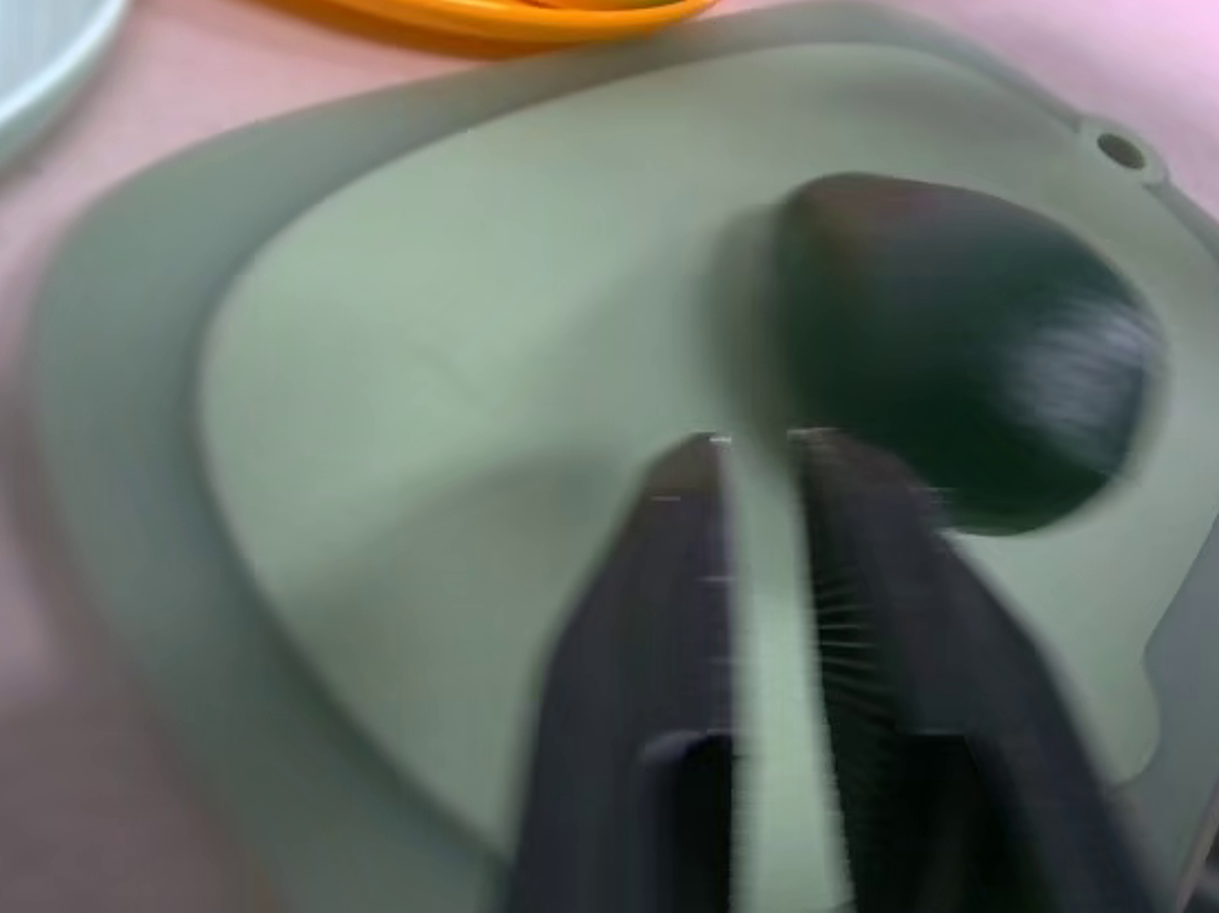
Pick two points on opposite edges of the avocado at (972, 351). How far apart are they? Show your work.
True span ≈ 8.7 cm
Edge pixels: (776, 217), (1129, 458)
Apparent span = √((1129 - 776)² + (458 - 217)²) = 427 px
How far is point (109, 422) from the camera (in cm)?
12.7
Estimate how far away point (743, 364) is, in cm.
17.0
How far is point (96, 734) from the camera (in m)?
0.106
